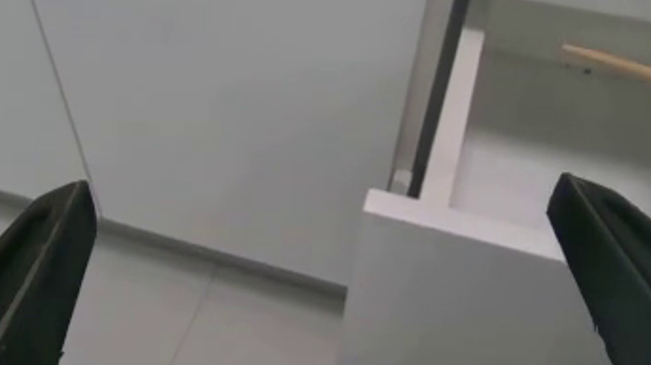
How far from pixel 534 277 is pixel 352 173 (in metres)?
0.354

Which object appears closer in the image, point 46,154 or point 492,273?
point 492,273

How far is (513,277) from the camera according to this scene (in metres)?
0.348

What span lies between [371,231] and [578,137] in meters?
0.395

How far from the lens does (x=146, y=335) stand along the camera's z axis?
0.868 metres

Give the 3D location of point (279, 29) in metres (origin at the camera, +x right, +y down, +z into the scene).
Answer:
(-0.044, -0.141, 0.582)

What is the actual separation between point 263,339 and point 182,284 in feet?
0.510

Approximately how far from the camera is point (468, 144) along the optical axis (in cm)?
64.3

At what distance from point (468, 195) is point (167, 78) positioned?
0.329m

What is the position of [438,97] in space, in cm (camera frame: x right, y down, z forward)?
(10.2, -7.9, 59.4)

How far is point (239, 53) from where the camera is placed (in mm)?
613

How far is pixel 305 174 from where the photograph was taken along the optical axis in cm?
70.3

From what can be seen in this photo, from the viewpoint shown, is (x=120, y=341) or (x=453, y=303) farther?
(x=120, y=341)

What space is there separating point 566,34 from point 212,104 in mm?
396

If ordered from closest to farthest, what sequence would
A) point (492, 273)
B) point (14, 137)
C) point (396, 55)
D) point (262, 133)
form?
point (492, 273), point (396, 55), point (262, 133), point (14, 137)

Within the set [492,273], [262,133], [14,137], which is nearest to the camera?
[492,273]

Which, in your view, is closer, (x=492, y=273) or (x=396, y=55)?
(x=492, y=273)

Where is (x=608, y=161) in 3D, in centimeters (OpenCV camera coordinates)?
(27.9, -2.0, 64.3)

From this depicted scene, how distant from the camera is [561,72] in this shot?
73.5cm

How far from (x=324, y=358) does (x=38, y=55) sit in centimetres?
53.3

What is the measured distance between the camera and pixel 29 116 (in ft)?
2.475

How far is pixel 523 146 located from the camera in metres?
0.650

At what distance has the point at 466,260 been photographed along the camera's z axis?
34.8 centimetres
